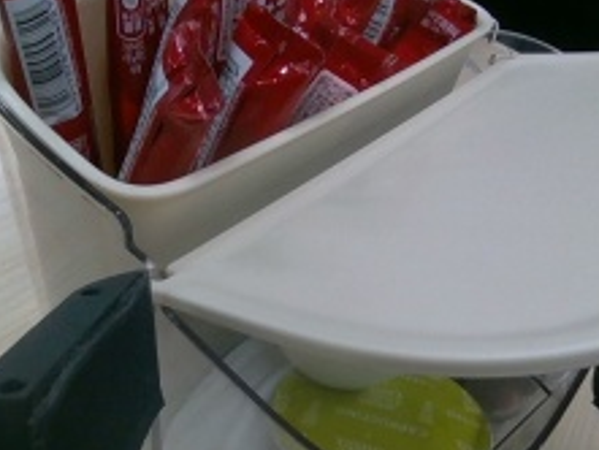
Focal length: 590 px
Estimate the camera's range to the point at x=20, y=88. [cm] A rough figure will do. About 14 cm.
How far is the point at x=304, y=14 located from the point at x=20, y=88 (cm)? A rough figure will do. About 7 cm, straight-line.
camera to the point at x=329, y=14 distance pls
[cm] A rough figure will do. 16 cm, roughly.
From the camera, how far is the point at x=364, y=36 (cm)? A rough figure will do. 18 cm.
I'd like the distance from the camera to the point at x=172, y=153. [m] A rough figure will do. Roughly 0.12 m from the viewpoint.
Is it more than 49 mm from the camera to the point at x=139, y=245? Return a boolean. true
